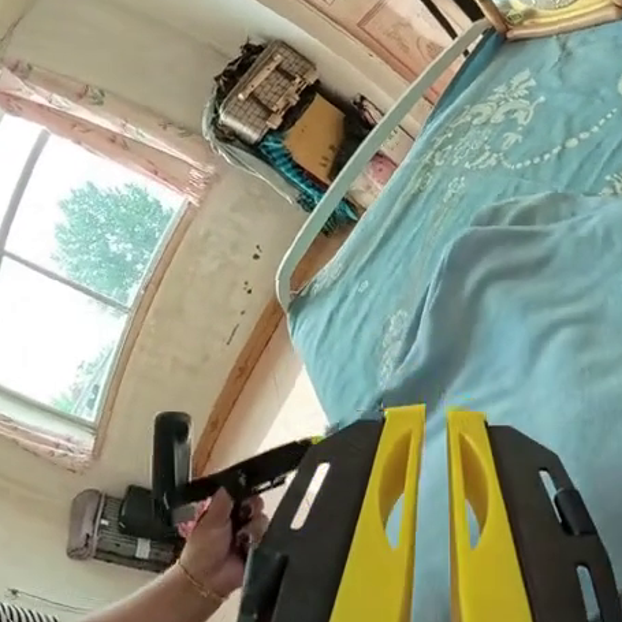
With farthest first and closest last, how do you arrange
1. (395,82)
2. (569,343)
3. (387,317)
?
(395,82) → (387,317) → (569,343)

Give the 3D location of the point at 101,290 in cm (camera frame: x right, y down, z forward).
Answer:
(-192.5, -28.1, 341.9)

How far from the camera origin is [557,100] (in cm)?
54.2

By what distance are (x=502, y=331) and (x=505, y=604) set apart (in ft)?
1.134

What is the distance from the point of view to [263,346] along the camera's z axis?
3.787 meters

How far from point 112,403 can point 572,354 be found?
4.060 m

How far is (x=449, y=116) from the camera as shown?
86.2cm

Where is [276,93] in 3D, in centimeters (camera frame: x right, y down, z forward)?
(-27.4, -130.5, 222.8)

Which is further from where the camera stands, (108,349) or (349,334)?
(108,349)

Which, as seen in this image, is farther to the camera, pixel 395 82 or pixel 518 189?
pixel 395 82

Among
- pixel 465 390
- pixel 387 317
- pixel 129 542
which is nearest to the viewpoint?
pixel 465 390

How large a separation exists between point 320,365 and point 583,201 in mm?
537

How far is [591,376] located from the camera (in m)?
0.249

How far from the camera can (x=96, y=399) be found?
363.5cm

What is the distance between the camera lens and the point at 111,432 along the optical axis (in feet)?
11.991

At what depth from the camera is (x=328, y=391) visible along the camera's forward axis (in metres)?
0.669

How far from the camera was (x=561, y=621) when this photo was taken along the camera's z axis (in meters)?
0.039

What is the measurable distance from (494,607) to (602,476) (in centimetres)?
23.5

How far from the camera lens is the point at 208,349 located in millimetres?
3672

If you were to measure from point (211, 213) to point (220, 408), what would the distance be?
6.087ft

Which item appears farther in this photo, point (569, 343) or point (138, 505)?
point (138, 505)

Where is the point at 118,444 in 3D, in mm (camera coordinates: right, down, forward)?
(-2082, 1219, 3701)

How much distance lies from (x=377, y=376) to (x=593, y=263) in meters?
0.345
